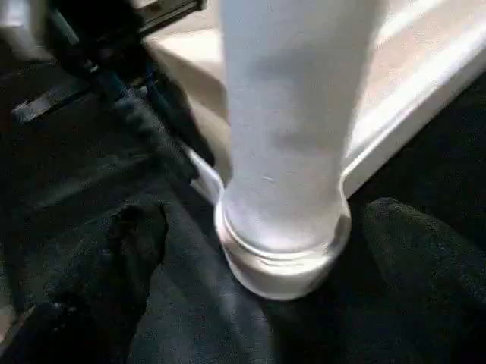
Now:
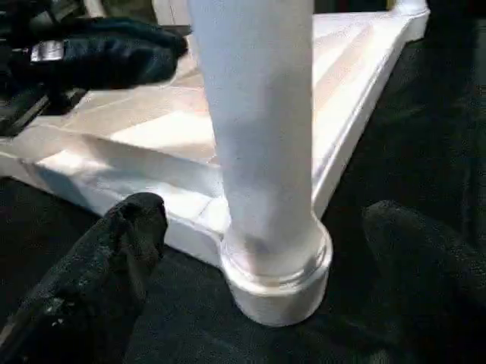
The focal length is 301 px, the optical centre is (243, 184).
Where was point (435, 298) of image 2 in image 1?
on the gripper
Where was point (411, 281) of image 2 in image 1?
on the gripper
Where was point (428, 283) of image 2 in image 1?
on the gripper
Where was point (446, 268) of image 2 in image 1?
on the gripper
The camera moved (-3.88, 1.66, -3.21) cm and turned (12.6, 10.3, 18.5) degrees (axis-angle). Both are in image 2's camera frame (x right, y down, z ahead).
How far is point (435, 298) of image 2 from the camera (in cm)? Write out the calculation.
Same point in image 1: it moves with the camera, so can't triangulate
Estimated depth ≈ 6.8 cm
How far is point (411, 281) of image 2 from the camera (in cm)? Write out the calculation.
Same point in image 1: it moves with the camera, so can't triangulate
Estimated depth ≈ 7.4 cm
